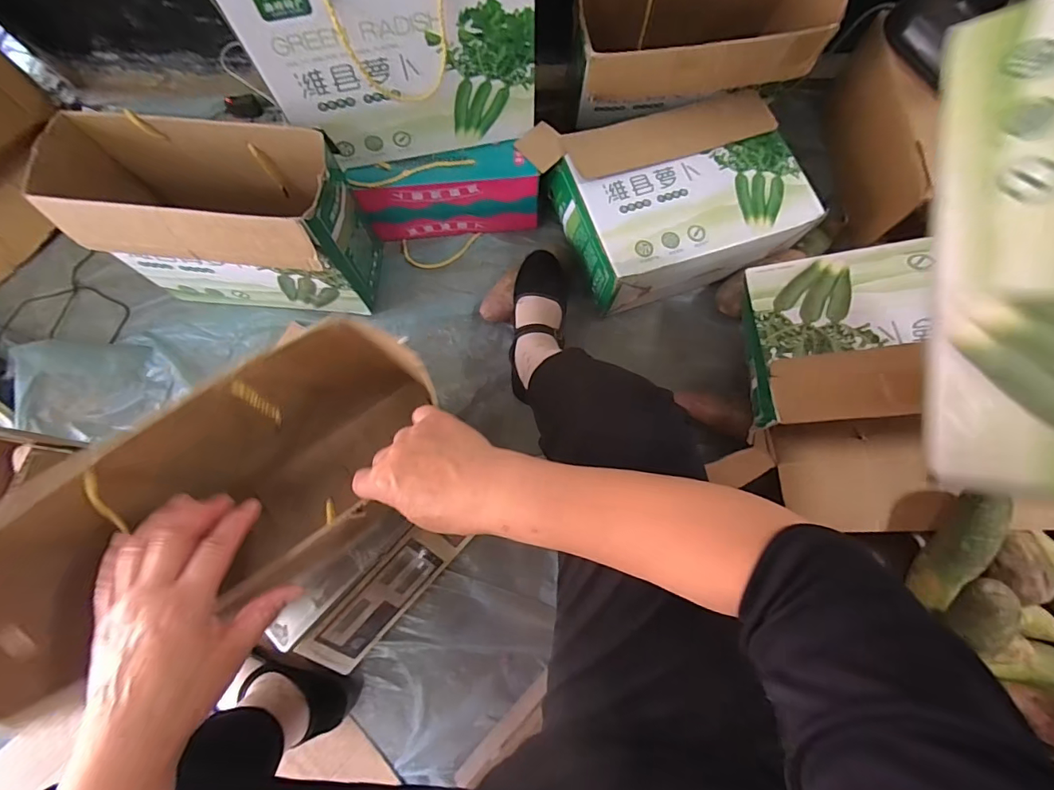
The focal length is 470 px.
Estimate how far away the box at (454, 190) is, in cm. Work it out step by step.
Edges: (362, 210), (538, 181)
Physical size ≈ 30.3 cm
Size in the image = √((538 − 362)² + (210 − 181)²) = 178 px
Distance from the camera = focal length × physical size ÷ size in the image = 470 × 30.3 ÷ 178 = 80.0 cm
